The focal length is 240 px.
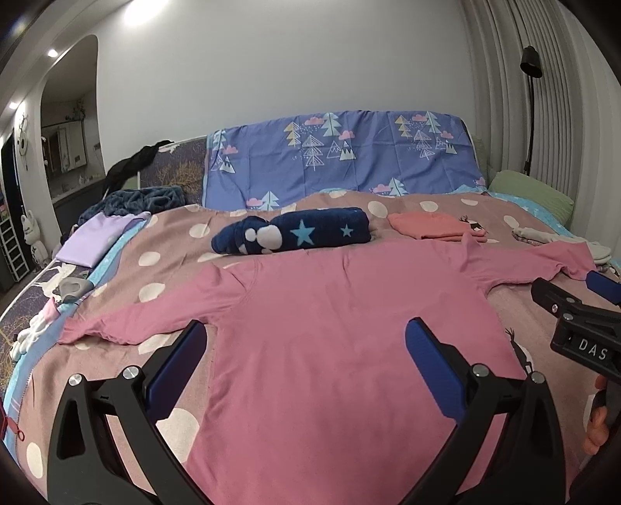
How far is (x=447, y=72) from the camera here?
1042 millimetres

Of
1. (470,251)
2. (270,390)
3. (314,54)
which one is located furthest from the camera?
(314,54)

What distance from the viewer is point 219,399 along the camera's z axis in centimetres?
21.2

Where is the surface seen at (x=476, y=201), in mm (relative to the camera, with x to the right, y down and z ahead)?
(661, -201, 748)

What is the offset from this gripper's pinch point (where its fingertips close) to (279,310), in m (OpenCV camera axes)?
(-0.040, 0.049, 0.207)

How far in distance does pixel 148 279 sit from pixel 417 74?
1695mm

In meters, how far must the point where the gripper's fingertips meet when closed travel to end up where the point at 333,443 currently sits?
0.145

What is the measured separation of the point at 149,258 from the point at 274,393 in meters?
0.560

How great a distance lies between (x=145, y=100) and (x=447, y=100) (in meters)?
1.998

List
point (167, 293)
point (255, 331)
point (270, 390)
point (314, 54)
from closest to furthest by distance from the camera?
1. point (270, 390)
2. point (255, 331)
3. point (167, 293)
4. point (314, 54)

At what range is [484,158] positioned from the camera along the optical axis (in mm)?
1116

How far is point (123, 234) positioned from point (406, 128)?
1372 mm

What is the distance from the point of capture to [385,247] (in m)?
0.463

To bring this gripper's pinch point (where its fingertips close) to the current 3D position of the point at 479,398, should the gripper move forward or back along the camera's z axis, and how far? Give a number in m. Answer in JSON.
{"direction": "back", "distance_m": 0.082}

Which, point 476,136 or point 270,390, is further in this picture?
point 476,136

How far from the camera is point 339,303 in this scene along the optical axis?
1.114 ft

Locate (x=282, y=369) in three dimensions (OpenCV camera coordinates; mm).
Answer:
(-28, 133, 248)

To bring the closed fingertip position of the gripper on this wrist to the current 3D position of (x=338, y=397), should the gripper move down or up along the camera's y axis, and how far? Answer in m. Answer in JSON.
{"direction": "down", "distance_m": 0.112}

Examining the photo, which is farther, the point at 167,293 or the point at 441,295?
the point at 167,293

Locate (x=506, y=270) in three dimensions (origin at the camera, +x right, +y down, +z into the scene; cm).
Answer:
(36.6, 3.4, 32.3)

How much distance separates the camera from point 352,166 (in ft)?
3.561

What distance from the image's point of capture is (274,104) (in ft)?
3.751

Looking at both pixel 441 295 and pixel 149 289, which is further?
pixel 149 289

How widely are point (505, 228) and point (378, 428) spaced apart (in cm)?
77.3

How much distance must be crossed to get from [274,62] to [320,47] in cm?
28.0

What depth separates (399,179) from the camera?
1.071 m

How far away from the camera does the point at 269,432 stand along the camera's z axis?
179mm
